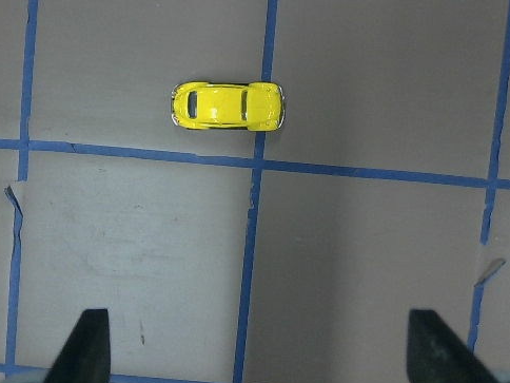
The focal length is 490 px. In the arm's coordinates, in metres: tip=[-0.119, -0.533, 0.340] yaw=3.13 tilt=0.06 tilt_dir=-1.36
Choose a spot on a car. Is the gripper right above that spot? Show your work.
Car: at (203, 106)
Where the gripper would land: (233, 186)
Error right in the image ≈ -0.028 m
Error up in the image ≈ 0.082 m
Image right, in the arm's axes = (cos(yaw), sin(yaw)) = (cos(3.13), sin(3.13)) = (-1.000, 0.012)
Image up, in the arm's axes = (-sin(yaw), cos(yaw)) = (-0.012, -1.000)
Move = error right × image right + error up × image up = -0.028 × (-1.000, 0.012) + 0.082 × (-0.012, -1.000) = (0.027, -0.082) m
New position = tip + move = (-0.119, -0.533) + (0.027, -0.082) = (-0.092, -0.615) m
Length of the move = √(0.027² + (-0.082)²) = 0.086 m
Lined up (within 0.02 m)? 0.086 ≥ 0.02, so no
